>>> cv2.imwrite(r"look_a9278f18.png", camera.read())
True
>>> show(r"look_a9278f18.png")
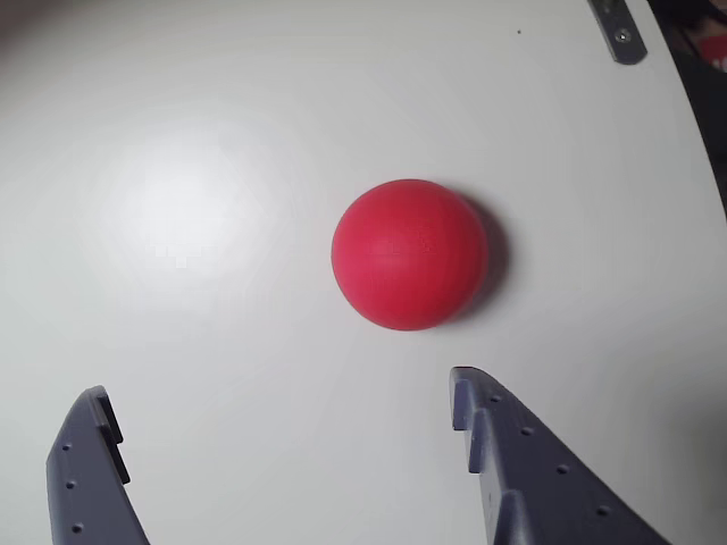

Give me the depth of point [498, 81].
about 27.8 cm
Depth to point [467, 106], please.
about 27.9 cm
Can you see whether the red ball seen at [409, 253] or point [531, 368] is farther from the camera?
point [531, 368]
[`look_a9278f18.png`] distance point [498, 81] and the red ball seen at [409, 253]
about 10.8 cm
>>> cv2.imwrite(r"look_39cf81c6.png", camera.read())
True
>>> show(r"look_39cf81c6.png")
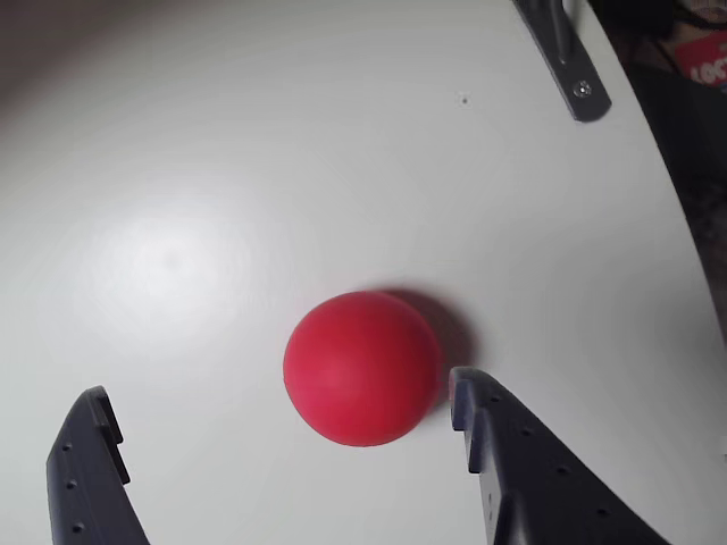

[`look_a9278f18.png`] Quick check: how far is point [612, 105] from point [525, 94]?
about 4.4 cm
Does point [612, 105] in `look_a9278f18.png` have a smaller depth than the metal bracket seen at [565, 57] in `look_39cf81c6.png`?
no
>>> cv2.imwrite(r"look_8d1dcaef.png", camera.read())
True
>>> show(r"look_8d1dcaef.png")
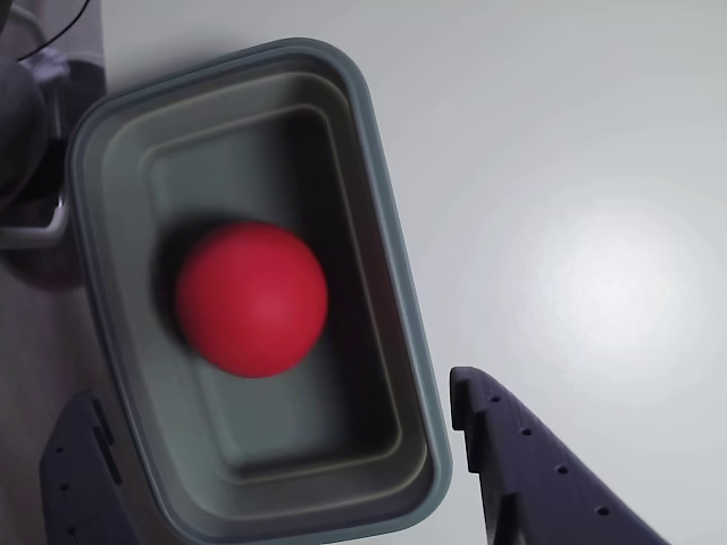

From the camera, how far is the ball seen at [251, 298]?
about 21.8 cm
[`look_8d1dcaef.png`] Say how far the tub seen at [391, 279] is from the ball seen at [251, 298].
about 5.5 cm
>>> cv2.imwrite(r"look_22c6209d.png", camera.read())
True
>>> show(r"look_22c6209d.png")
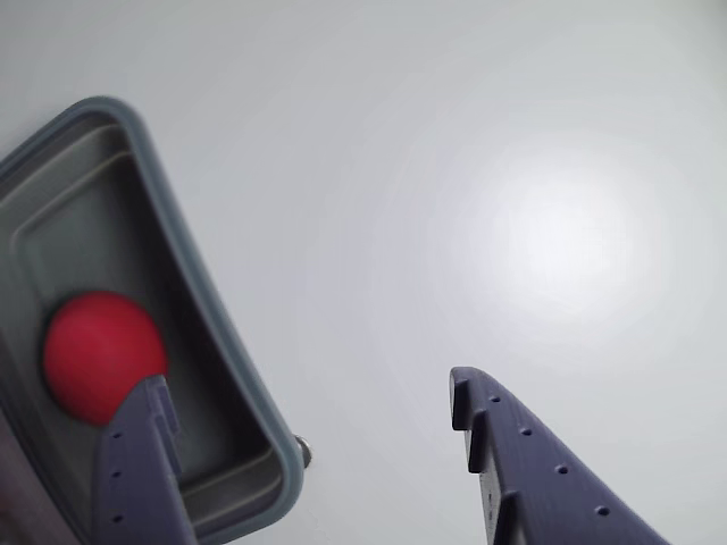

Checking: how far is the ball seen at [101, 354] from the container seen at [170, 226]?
about 6.8 cm
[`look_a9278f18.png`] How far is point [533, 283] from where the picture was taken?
about 28.0 cm
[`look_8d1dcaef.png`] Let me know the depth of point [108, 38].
about 27.4 cm
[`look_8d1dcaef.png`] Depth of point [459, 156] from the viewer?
about 28.1 cm
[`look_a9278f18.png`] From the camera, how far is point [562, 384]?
about 28.1 cm
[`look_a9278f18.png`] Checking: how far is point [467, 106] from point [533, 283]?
about 8.7 cm
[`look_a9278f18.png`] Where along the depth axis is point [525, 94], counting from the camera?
about 27.9 cm
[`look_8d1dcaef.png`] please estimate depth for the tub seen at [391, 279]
about 19.9 cm
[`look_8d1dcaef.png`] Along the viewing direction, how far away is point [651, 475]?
about 27.6 cm
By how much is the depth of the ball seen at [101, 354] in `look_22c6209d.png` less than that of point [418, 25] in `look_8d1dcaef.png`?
6.0 cm
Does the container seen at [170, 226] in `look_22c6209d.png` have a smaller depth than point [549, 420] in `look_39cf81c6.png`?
yes
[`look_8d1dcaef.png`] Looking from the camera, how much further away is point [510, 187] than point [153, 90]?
about 9.0 cm
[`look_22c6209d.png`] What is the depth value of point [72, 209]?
about 26.0 cm
